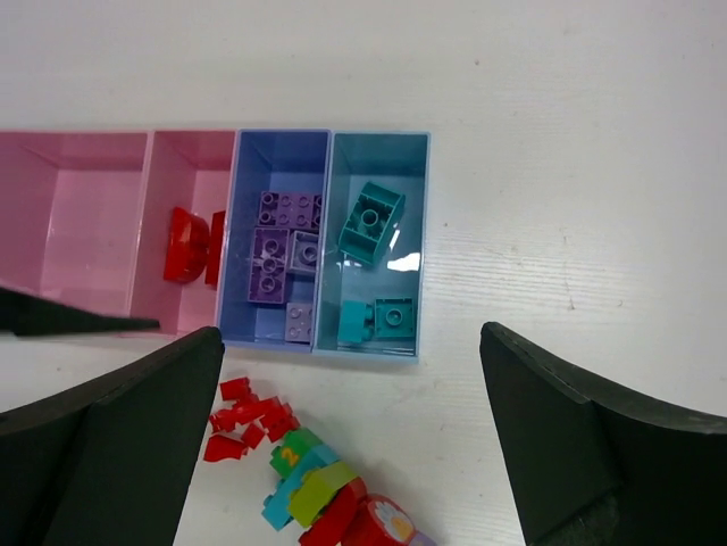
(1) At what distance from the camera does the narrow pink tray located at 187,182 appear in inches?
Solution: 16.1
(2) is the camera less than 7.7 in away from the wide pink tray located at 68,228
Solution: no
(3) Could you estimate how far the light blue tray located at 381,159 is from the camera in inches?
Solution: 14.7
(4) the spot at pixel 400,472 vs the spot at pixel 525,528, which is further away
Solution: spot at pixel 400,472
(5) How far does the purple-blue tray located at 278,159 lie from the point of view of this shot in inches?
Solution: 15.5
